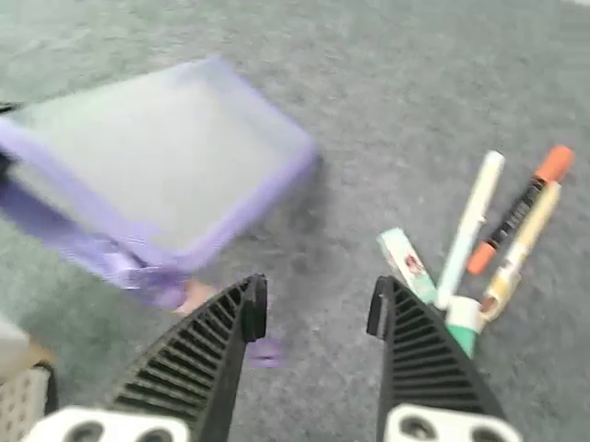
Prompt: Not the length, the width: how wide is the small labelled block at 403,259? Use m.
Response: Best guess: 0.02 metres.

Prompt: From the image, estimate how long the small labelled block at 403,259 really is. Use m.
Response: Probably 0.06 metres.

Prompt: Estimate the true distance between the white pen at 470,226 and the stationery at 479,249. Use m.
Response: I get 0.02 metres.

